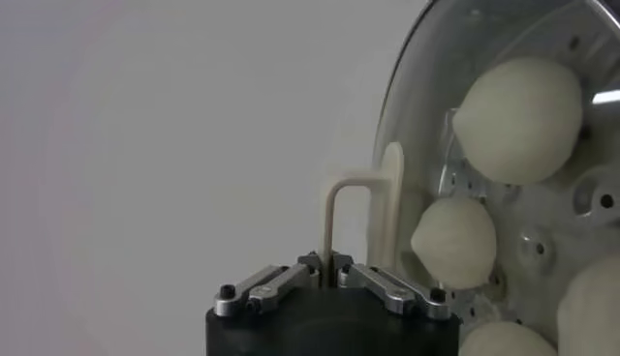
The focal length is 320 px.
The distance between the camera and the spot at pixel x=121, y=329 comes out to 51.7 cm.
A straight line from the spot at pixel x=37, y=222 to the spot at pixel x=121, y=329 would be 21.3 cm long.
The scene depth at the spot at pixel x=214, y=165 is 50.5 cm.
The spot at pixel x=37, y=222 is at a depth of 48.5 cm.
